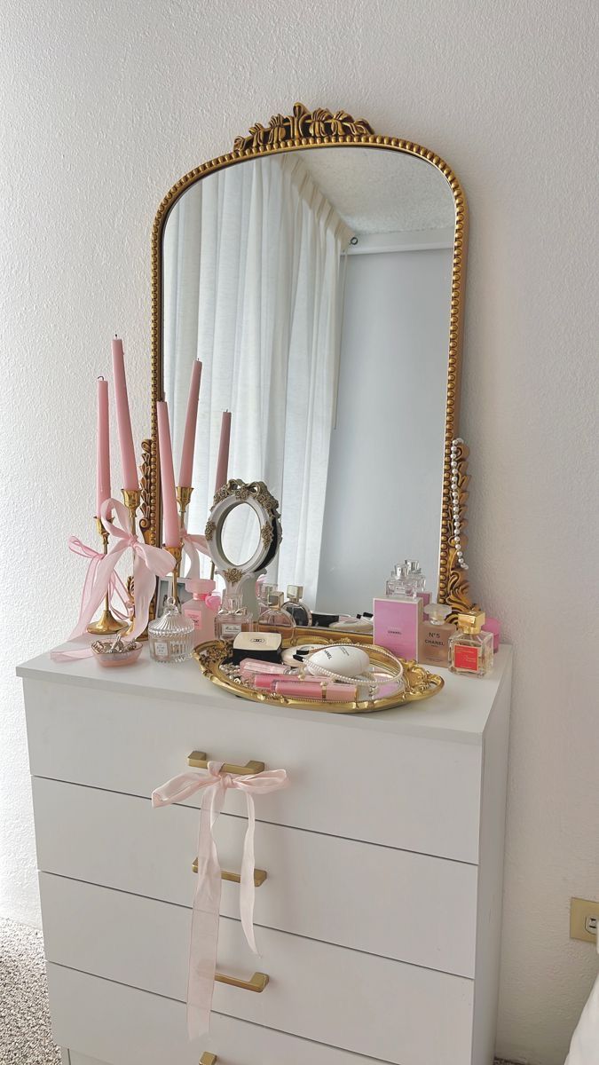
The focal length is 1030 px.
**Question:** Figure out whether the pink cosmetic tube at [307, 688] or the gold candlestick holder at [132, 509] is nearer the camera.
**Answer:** The pink cosmetic tube

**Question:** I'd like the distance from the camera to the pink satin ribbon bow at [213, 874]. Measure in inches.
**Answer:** Approximately 57.9 in

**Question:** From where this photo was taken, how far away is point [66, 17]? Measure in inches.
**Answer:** Approximately 73.6 in

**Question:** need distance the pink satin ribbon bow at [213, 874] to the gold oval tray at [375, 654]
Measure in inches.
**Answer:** Approximately 15.6 in

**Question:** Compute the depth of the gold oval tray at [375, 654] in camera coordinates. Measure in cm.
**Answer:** Approximately 156.8 cm

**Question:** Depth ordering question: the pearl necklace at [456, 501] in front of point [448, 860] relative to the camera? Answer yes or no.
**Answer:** No

